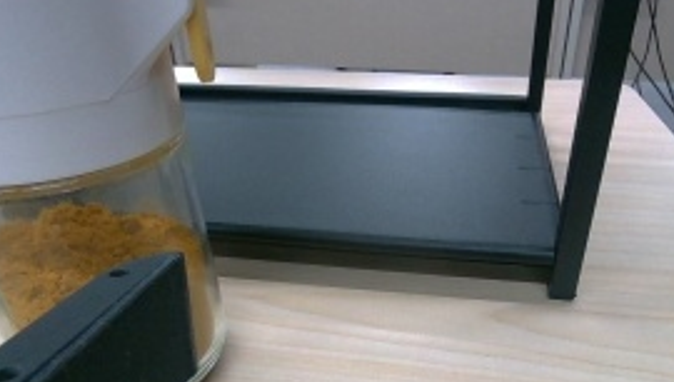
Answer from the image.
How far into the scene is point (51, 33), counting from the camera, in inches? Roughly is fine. 3 inches.
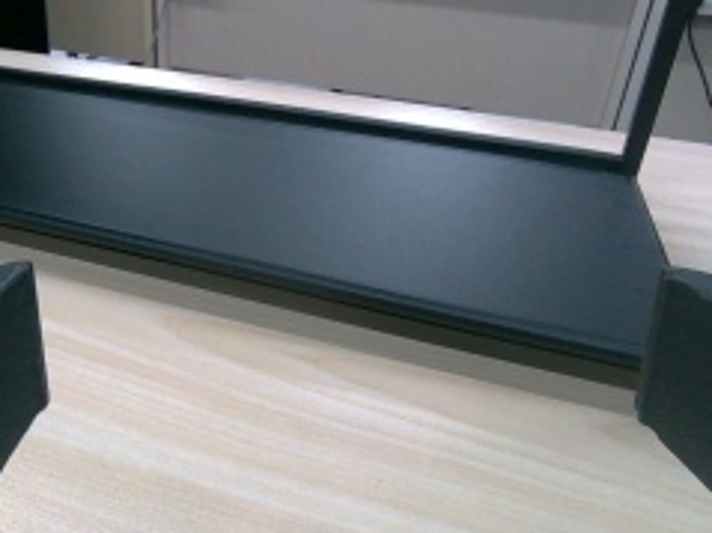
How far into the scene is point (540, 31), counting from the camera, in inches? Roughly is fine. 59 inches.
